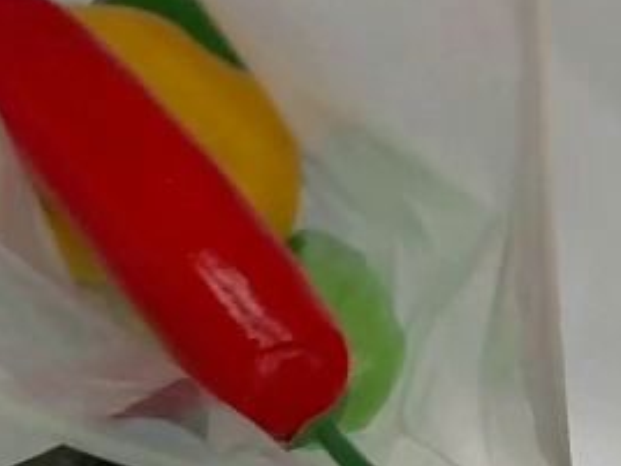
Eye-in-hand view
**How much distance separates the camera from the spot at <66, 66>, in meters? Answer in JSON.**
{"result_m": 0.199}

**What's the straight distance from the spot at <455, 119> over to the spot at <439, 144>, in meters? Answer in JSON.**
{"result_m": 0.016}

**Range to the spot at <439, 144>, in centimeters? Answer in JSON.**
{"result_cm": 38.1}

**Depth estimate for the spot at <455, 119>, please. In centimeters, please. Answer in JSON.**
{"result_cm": 38.8}

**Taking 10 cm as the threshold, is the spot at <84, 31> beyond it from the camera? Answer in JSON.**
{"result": true}

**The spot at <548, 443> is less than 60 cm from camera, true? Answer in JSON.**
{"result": true}

